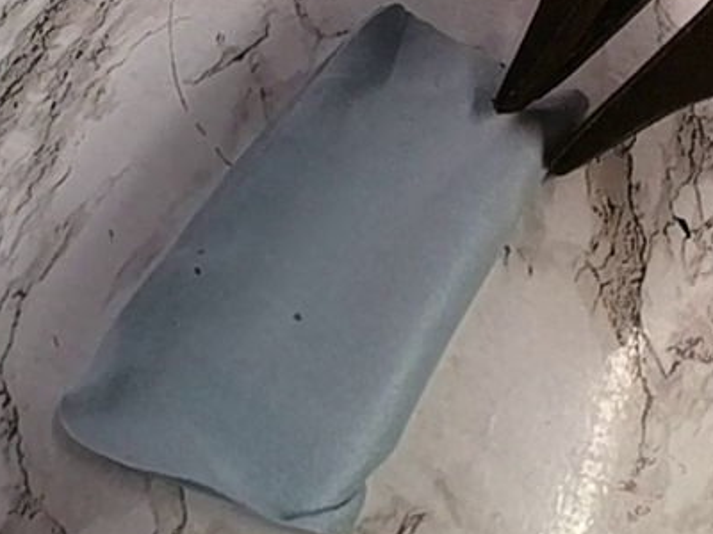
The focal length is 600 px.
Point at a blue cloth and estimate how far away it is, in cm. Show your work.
Position in the image: (316, 283)
Edges: (207, 200), (452, 336)
Size in the image = √((452 − 207)² + (336 − 200)²) = 280 px
Physical size ≈ 6.4 cm
Distance = focal length × physical size / size in the image = 600 × 6.4 / 280 = 13.7 cm
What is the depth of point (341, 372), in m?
0.120
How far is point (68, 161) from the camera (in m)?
0.140
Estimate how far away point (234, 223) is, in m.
0.132
